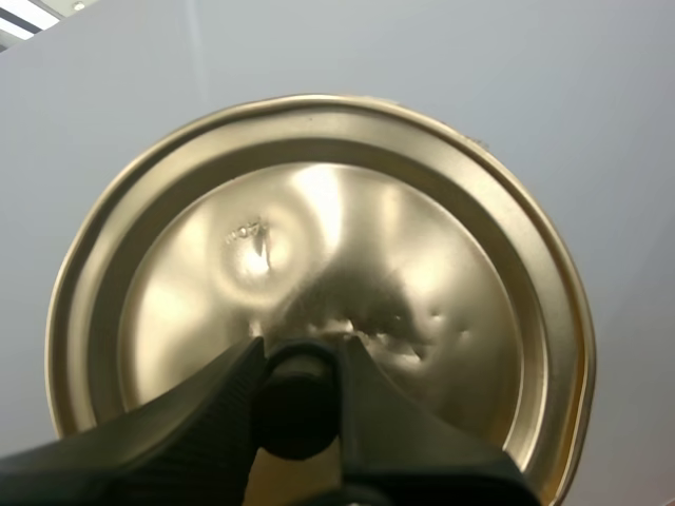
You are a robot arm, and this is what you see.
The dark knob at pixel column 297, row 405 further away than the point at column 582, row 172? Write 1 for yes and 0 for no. 0
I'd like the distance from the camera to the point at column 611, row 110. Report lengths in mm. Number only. 409
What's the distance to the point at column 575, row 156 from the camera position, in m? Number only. 0.414
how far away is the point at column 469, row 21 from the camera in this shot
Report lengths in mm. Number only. 415
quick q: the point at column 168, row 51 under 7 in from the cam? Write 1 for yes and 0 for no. 0
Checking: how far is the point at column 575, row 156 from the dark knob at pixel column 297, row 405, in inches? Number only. 16.3
